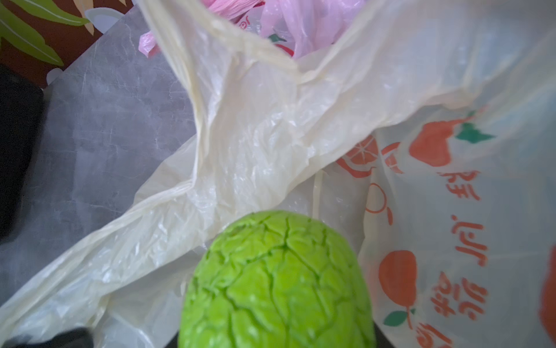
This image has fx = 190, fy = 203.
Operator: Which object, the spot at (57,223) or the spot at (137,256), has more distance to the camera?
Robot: the spot at (57,223)
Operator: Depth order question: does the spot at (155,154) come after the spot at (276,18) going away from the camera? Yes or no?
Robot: yes
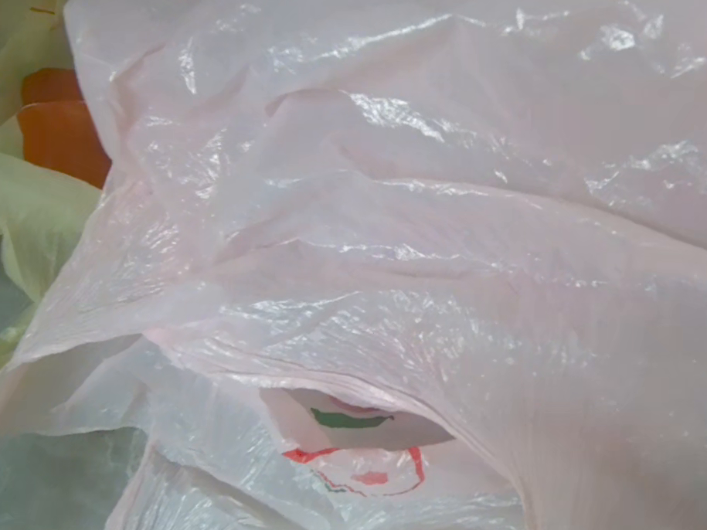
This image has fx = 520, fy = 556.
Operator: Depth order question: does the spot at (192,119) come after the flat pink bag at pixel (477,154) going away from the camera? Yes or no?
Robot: yes
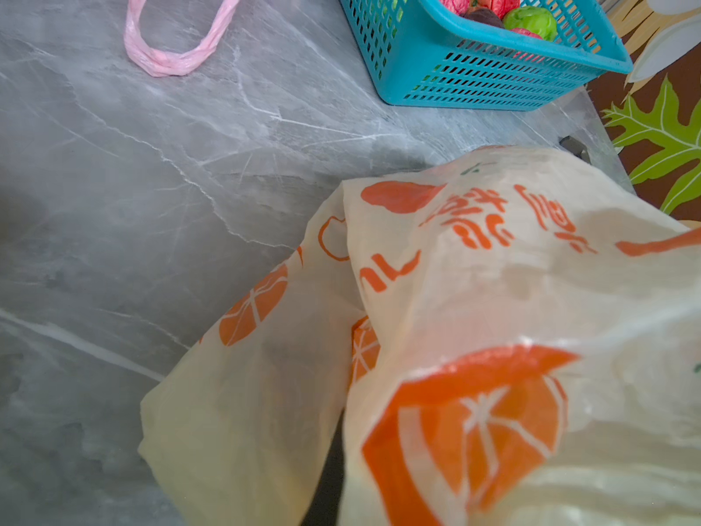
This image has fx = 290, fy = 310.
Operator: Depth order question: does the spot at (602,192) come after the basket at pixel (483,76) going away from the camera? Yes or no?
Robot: no
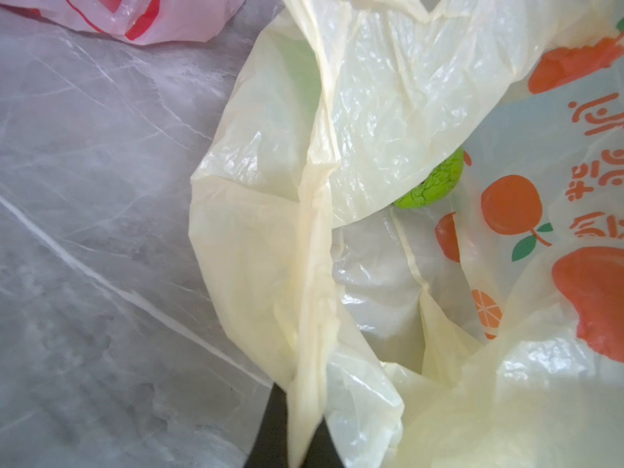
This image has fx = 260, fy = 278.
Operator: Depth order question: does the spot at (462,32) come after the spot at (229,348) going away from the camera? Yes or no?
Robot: no
